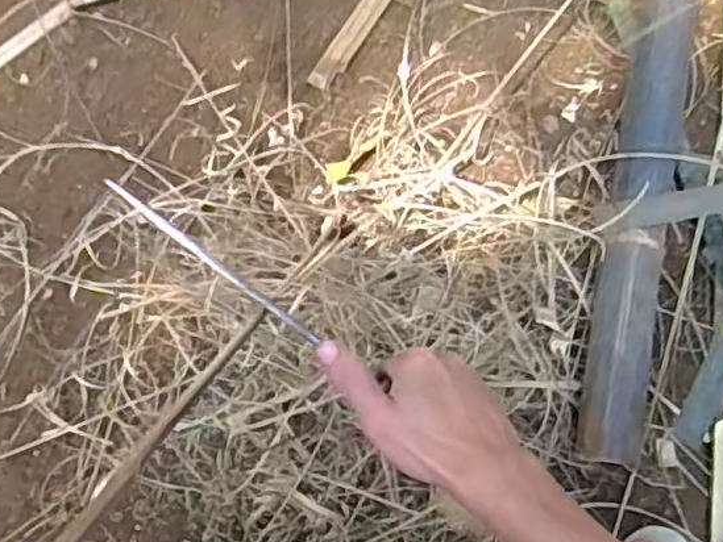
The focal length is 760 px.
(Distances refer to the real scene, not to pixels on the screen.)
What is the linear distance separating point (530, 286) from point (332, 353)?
37.0 cm

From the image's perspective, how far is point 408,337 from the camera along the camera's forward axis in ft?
2.525

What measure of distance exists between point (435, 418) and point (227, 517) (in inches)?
14.14

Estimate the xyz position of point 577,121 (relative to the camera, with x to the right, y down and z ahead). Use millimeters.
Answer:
(248, -167, 867)

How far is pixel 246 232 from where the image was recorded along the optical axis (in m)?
0.819

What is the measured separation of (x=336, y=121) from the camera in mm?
899

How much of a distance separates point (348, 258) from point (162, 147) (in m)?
0.253

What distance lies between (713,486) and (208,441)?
20.21 inches

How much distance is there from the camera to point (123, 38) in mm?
944

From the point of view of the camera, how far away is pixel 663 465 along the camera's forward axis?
73.2 cm

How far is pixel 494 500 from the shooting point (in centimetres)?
41.7

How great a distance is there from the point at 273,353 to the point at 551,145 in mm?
389

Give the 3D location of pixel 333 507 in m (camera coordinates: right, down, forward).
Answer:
(-0.025, 0.231, 0.723)

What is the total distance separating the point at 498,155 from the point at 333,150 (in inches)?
7.40

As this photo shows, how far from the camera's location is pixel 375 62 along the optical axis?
896mm

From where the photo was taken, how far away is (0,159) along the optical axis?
0.912 meters

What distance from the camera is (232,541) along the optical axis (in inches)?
28.44

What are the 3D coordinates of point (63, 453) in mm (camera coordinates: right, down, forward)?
(-301, 189, 787)
